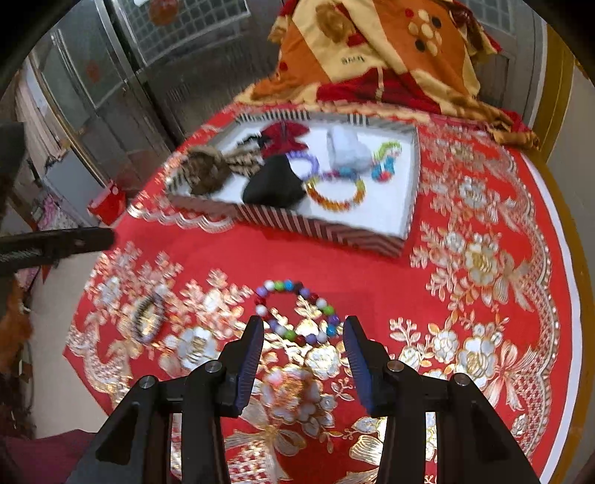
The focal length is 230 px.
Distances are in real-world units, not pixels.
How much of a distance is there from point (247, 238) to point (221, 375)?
0.656 ft

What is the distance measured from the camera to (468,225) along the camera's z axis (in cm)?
21.6

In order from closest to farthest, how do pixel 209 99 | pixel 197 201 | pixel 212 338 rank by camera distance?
1. pixel 212 338
2. pixel 197 201
3. pixel 209 99

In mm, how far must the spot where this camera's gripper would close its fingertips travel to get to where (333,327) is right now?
68

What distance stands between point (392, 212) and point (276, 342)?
0.18m

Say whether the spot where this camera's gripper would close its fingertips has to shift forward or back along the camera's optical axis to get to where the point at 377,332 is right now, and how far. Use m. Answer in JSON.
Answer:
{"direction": "forward", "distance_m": 0.054}

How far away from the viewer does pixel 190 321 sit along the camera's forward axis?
21.9 centimetres

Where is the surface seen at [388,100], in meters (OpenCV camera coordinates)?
(0.187, -0.349, 0.370)

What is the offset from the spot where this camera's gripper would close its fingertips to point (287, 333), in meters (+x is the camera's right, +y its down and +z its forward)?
(-0.012, 0.024, 0.063)

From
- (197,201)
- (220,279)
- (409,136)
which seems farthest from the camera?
(409,136)

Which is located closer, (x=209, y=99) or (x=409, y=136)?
(x=409, y=136)

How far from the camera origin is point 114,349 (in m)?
0.22

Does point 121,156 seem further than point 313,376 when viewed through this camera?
Yes

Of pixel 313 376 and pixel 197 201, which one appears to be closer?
pixel 313 376

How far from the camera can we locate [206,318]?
8.56 inches

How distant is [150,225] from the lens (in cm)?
31.4

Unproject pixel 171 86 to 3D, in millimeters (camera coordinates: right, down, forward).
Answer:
(-615, -851, 720)

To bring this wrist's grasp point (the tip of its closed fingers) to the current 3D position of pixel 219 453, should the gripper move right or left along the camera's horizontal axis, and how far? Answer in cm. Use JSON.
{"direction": "left", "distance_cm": 2.3}

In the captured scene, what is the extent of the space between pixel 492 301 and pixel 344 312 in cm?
15.9

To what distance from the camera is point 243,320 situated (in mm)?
210

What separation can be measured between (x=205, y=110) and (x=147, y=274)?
970 millimetres

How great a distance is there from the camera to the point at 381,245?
20.2cm

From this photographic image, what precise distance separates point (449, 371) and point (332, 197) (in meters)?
0.22

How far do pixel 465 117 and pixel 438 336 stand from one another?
0.46m

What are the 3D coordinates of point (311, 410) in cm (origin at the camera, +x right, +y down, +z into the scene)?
(0.9, 12.0, 16.1)

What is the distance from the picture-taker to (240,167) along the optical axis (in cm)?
30.7

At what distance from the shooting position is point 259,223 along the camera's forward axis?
25.8cm
